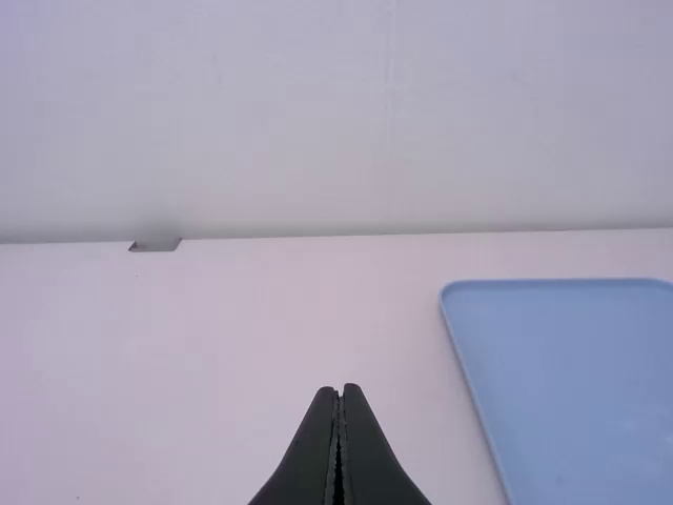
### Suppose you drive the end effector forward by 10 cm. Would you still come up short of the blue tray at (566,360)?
yes

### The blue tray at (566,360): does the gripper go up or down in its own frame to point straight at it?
down

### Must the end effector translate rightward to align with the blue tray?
yes

